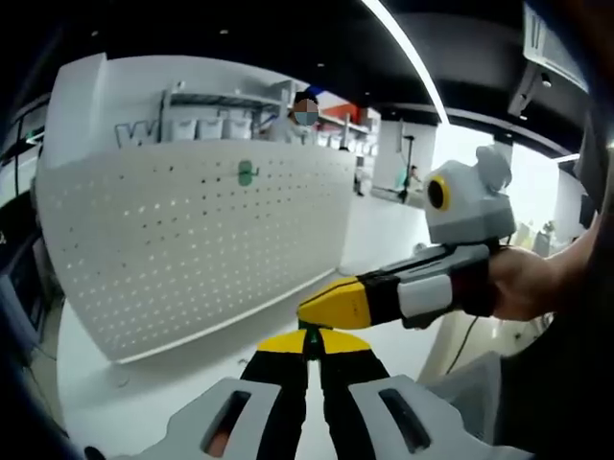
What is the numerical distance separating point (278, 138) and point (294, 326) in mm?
1545

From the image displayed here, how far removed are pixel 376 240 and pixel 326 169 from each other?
0.569 meters

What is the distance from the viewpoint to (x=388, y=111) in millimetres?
4447

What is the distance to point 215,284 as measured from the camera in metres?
0.352

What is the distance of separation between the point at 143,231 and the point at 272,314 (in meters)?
0.334

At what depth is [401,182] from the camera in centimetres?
219.1

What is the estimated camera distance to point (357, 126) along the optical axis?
3.794 metres

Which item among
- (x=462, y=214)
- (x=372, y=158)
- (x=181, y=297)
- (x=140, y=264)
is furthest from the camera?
(x=372, y=158)

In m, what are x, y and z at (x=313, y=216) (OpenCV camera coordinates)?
(0.010, -0.044, 0.496)

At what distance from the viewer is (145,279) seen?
24.4 centimetres

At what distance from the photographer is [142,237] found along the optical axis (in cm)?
22.8

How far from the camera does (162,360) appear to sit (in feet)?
0.864

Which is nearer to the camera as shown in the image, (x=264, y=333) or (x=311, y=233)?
(x=264, y=333)

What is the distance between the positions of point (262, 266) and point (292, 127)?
1.484 meters

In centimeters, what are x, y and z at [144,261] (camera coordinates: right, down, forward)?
(-25.5, 4.1, 23.8)

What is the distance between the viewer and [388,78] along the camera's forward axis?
104.64 inches

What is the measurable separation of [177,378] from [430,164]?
5.847 meters

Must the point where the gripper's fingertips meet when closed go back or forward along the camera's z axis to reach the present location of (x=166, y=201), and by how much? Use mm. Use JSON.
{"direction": "forward", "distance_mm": 119}

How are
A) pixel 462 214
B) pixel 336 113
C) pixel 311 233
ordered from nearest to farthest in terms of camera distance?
pixel 462 214 < pixel 311 233 < pixel 336 113

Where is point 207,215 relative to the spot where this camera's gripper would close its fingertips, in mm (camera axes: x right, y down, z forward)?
(-163, -82, 178)

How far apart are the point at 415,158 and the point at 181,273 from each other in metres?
5.795

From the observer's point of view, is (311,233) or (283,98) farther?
(283,98)

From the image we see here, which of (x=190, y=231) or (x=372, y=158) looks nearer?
(x=190, y=231)

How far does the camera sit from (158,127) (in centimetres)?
172.4

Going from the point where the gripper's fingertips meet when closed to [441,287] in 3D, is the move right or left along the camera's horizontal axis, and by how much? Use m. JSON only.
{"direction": "right", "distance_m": 0.074}

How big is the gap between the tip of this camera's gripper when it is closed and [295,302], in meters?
0.396

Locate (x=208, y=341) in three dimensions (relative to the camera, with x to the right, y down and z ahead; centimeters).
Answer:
(-20.8, 22.2, 34.3)
